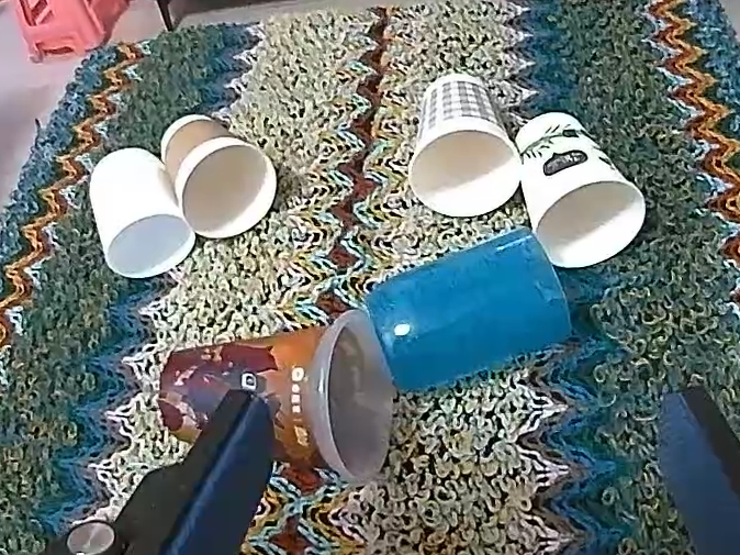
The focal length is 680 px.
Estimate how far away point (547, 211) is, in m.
0.384
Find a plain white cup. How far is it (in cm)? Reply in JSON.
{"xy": [144, 235], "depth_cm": 41.8}
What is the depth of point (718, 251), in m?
0.422
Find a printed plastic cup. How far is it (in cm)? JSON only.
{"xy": [461, 166], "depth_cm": 43.1}
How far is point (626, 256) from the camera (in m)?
0.423
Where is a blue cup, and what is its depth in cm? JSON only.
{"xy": [473, 310], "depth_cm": 34.7}
